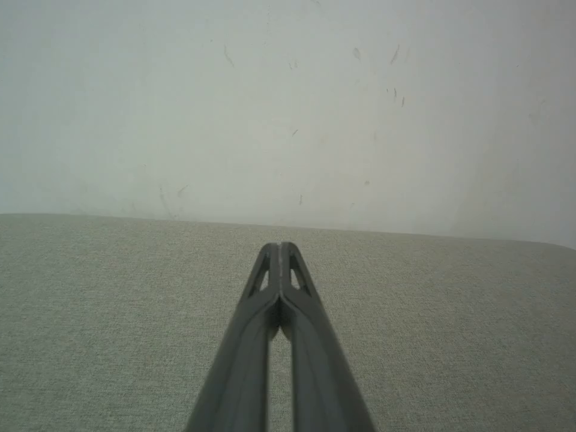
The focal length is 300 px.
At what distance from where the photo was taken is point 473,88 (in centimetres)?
49.9

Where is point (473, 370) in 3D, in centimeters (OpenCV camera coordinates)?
(15.2, 12.7, 24.0)

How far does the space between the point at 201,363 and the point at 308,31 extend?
45.9cm

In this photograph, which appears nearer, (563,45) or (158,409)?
(158,409)

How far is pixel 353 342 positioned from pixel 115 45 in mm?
516

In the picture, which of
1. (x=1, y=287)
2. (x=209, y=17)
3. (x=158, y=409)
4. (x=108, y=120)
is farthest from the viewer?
(x=108, y=120)

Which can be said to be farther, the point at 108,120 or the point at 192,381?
the point at 108,120

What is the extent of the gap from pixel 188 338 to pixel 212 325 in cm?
2.2

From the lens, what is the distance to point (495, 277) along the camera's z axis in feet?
1.204

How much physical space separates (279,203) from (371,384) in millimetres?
404

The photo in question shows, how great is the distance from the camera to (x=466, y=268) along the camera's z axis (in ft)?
1.255

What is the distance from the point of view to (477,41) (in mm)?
461

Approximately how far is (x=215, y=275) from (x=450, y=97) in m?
0.489

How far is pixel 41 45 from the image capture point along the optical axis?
0.423 metres

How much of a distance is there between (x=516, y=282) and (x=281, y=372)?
12.67 inches

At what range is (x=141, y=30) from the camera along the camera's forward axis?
1.392 feet

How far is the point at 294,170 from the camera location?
1.819ft

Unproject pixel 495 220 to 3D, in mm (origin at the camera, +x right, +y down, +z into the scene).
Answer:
(459, 10, 644)

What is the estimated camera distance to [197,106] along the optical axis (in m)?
0.485

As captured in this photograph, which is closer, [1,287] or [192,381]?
[192,381]

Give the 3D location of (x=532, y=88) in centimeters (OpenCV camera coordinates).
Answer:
(43.7, -22.8, 50.5)

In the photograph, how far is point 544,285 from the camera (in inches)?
14.18

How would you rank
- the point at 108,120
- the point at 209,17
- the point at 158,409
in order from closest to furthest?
the point at 158,409 → the point at 209,17 → the point at 108,120
